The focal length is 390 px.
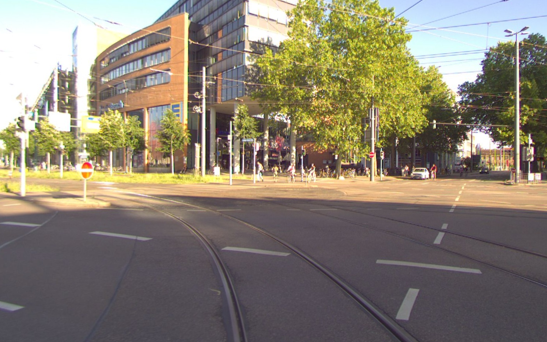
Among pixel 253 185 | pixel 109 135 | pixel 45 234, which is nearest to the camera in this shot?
pixel 45 234

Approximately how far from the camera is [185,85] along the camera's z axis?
192 feet

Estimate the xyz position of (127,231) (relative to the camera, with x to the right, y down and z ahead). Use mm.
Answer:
(-2989, 1183, 8148)

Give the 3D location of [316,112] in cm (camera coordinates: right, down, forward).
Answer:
(490, -634, 4362)

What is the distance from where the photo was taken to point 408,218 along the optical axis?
35.1ft

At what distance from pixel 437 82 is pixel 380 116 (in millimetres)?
31122

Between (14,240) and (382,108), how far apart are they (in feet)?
141

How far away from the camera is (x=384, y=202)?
1527 cm

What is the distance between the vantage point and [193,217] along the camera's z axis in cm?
1066

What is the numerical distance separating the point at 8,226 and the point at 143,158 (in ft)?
195

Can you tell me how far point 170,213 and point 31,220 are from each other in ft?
10.9

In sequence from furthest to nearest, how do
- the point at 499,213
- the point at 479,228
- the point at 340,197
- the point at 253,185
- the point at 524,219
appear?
the point at 253,185 > the point at 340,197 > the point at 499,213 > the point at 524,219 > the point at 479,228

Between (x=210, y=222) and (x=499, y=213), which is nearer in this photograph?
(x=210, y=222)

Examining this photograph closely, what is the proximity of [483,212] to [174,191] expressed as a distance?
46.0 feet

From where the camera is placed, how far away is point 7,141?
51.4 m

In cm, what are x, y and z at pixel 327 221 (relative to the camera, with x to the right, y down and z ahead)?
(139, 124, 995)

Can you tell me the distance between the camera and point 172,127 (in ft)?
160

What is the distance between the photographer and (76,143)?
68.8 metres

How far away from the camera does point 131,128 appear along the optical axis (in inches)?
2131

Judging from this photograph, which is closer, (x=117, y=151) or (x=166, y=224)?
(x=166, y=224)

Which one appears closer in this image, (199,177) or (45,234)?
(45,234)

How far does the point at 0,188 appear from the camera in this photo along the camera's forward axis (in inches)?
721

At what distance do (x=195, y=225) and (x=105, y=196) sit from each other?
27.5ft
